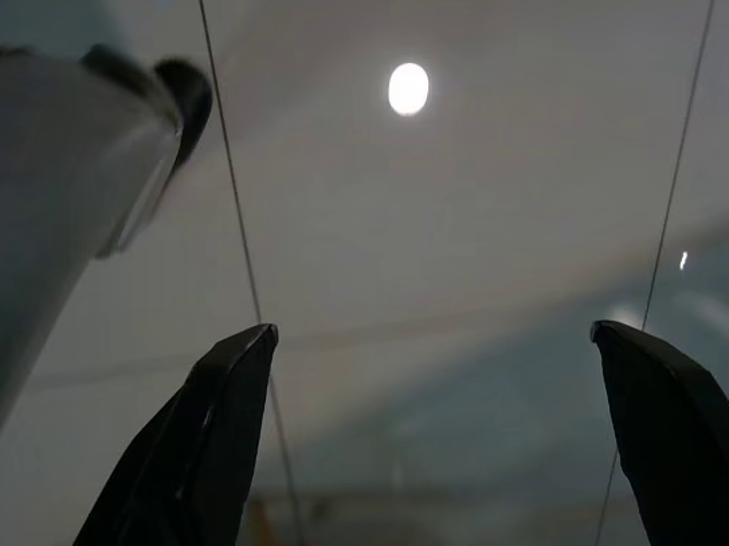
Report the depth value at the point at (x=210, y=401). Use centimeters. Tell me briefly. The point at (x=210, y=401) sits about 8.1 cm away.
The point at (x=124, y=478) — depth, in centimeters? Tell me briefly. Roughly 7.1 cm.
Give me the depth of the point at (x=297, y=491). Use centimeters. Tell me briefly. The depth is 84.3 cm.
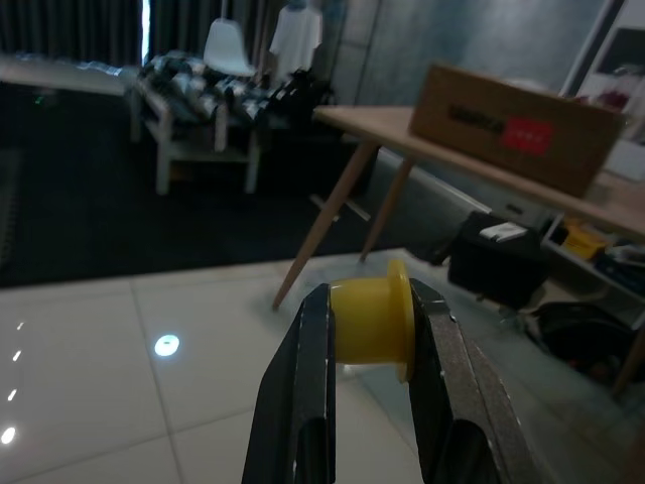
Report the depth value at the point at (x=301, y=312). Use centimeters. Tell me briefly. The point at (x=301, y=312) sits about 10.8 cm away.
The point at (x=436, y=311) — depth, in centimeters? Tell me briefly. Roughly 8.7 cm.
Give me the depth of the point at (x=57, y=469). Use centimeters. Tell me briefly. The depth is 88.5 cm.
